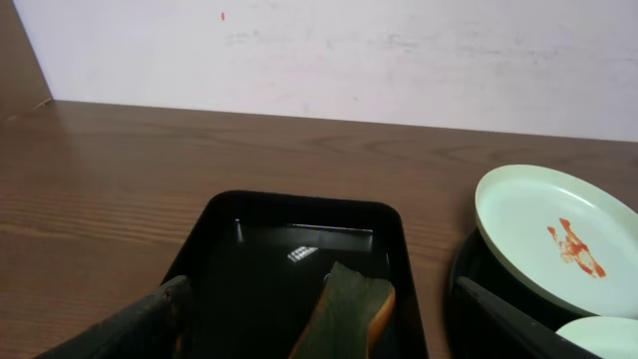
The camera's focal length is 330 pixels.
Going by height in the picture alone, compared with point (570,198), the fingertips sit lower.
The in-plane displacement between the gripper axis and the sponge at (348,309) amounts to 2.0 cm right and 12.3 cm down.
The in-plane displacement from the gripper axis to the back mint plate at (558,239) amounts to 24.4 cm right and 12.8 cm down.
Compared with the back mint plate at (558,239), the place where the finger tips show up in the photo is lower.
